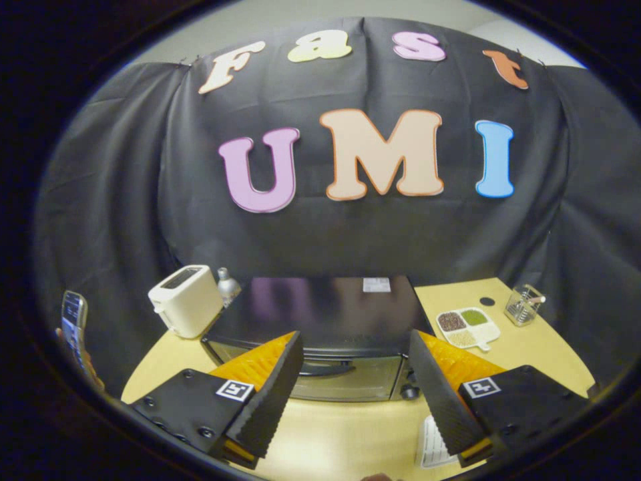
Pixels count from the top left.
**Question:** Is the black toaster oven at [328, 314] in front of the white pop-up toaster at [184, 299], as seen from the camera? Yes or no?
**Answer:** yes

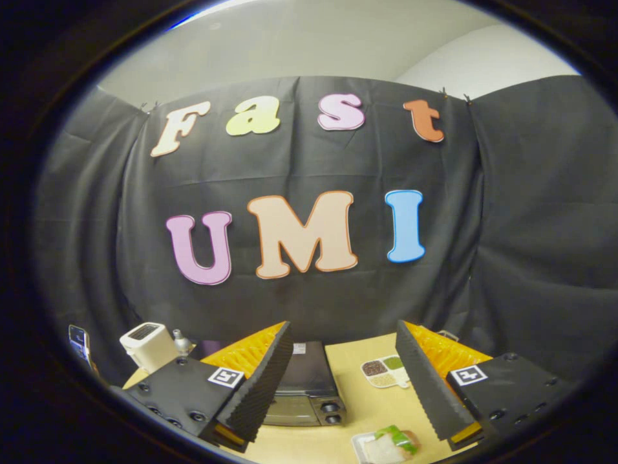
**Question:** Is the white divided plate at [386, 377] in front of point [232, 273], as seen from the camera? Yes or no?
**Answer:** yes

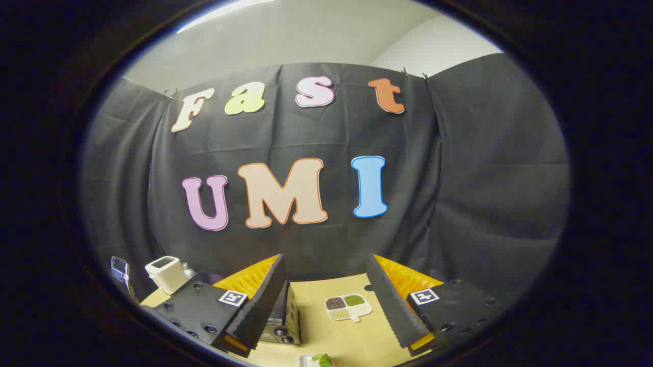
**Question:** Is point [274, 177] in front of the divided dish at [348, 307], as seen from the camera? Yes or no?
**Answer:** no

